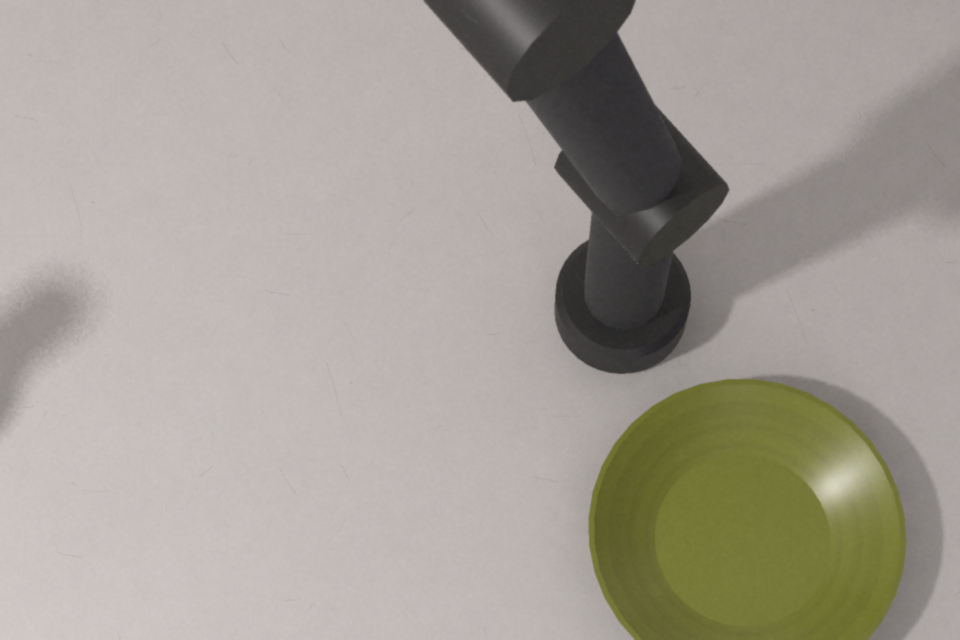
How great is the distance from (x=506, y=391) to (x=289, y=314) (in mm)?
128

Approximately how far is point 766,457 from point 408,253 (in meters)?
0.23

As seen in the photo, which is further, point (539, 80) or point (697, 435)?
point (697, 435)

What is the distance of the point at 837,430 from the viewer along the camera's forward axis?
112.6cm

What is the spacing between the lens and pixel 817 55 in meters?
1.22

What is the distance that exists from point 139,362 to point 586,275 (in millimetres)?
254

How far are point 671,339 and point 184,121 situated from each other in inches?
12.14

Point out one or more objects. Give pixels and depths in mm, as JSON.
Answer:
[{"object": "plate", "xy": [746, 519], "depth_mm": 1129}]

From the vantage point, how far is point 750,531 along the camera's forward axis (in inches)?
44.37

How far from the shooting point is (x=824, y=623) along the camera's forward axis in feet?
3.62

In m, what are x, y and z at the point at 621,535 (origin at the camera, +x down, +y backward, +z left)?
(0.114, -1.117, -0.075)

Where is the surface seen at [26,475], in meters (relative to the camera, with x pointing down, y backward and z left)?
(0.084, -1.146, 0.245)

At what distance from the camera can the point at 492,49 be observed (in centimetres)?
67.3

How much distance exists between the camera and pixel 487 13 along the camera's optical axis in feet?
2.20

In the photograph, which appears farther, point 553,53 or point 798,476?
point 798,476

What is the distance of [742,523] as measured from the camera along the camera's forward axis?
3.702ft

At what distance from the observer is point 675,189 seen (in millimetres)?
955

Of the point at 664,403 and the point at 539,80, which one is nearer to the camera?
the point at 539,80
